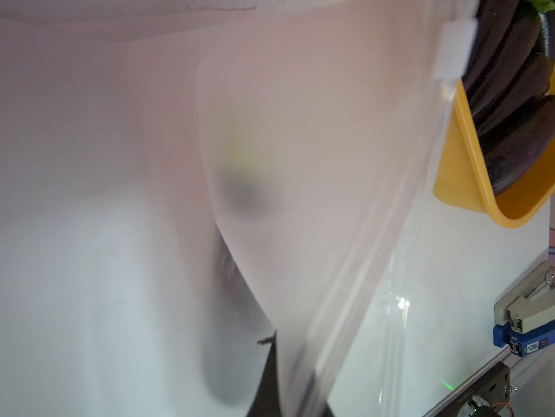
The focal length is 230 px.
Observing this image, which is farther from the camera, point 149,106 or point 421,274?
point 421,274

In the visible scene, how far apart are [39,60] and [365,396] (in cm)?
38.1

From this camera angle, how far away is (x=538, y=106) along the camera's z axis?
22.3 cm

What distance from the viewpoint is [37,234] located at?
0.463ft

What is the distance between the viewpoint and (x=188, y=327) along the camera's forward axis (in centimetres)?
17.8

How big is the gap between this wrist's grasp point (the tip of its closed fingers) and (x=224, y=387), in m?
0.143

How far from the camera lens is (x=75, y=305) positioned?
5.96 inches

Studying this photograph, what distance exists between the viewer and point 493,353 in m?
0.348

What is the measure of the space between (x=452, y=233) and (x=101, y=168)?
35.5 cm

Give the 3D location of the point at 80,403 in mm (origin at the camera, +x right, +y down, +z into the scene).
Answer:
(-129, 120, 159)

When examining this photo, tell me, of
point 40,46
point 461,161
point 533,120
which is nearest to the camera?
point 40,46

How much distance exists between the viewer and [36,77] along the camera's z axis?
0.435 feet

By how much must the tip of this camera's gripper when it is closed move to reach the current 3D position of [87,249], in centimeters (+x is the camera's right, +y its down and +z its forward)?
(-12.2, -2.5, 5.4)

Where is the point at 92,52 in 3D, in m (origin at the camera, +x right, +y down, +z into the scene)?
(-0.109, -0.086, 0.139)

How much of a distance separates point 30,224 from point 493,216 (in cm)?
33.9

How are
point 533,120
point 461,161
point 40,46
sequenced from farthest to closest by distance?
point 533,120 > point 461,161 > point 40,46

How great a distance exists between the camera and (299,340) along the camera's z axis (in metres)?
0.218

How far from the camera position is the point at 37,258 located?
0.142m

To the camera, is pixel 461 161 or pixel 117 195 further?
pixel 461 161

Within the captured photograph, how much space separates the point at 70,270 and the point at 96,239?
22 mm

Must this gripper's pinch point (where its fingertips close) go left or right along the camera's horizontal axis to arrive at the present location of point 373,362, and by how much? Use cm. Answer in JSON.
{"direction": "right", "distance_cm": 10.4}

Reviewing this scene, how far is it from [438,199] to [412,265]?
7.7 centimetres

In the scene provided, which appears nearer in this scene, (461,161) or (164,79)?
(164,79)

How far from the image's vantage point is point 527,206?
8.47 inches

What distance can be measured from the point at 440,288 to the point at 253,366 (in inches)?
9.51

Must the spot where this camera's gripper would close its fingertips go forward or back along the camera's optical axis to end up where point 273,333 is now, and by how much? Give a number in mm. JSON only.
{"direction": "forward", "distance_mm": 113}

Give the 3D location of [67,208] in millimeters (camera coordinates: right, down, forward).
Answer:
(-126, 0, 144)
